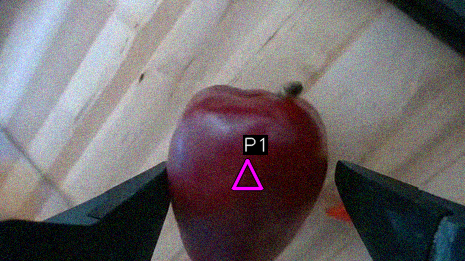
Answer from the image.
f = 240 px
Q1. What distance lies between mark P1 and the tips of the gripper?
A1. 3.3cm.

